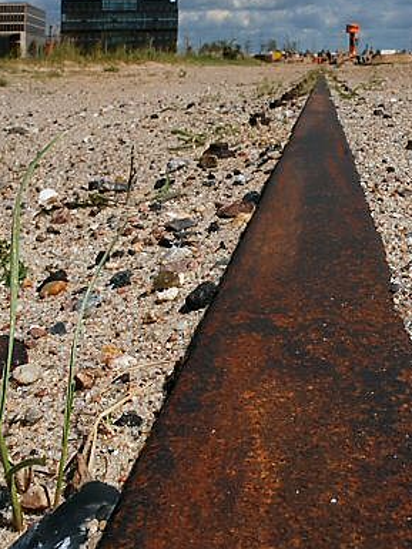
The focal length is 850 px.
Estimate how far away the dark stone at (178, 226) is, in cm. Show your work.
Edges: (164, 226), (197, 224)
Physical span: about 7.3 cm
Apparent span = sqrt((197 - 164)^2 + (226 - 224)^2) = 33 px
Distance = focal length * physical span / apparent span = 850 * 7.3 / 33 = 188.0 cm
